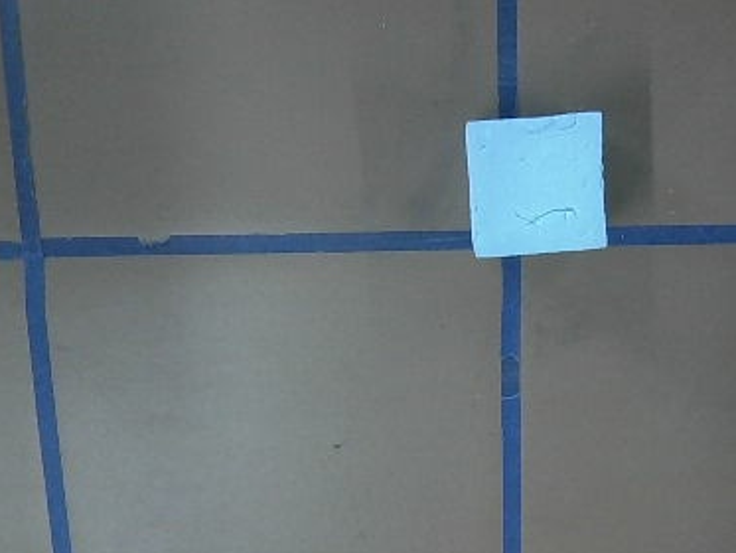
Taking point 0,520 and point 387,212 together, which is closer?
point 387,212

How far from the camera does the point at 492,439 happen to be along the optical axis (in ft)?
1.558

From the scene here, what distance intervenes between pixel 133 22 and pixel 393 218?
0.154 m

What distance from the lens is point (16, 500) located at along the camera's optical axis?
0.504 m

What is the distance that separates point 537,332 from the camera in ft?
1.527

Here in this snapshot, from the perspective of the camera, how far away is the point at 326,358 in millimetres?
477

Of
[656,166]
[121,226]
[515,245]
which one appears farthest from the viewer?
[121,226]

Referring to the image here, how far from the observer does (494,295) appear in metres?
0.465

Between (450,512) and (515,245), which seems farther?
(450,512)

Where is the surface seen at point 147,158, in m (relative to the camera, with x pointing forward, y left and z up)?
(0.472, 0.108, 0.057)

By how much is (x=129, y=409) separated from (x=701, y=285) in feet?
0.995

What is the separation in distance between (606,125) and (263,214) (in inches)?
6.93

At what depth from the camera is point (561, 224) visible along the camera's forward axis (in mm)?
400

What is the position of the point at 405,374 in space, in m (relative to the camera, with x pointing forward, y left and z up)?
(0.475, -0.019, -0.051)

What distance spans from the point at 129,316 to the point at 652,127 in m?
0.280

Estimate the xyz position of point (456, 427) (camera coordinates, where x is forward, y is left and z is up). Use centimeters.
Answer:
(47.6, -4.6, -7.9)

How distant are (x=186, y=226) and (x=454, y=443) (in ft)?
0.577

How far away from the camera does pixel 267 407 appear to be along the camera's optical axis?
1.588 feet

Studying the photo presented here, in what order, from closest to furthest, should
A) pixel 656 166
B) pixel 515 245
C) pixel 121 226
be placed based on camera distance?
1. pixel 515 245
2. pixel 656 166
3. pixel 121 226

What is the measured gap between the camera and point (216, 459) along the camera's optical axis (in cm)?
49.1

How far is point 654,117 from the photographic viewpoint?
446 mm

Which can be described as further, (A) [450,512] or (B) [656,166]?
(A) [450,512]

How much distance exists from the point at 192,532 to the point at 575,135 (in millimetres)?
289
